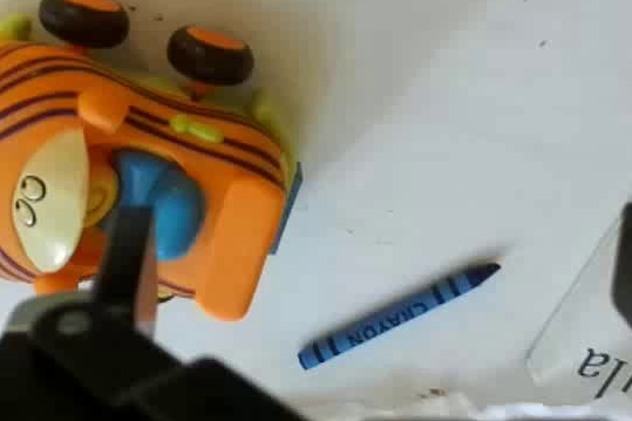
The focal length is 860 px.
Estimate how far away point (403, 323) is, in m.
0.337
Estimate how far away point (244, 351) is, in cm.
34.1
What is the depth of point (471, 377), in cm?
34.5
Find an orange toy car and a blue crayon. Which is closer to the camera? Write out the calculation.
Orange toy car: at (65, 140), depth ≈ 24.8 cm
Blue crayon: at (461, 283), depth ≈ 32.4 cm
Comparison: 24.8 < 32.4
Closer: orange toy car
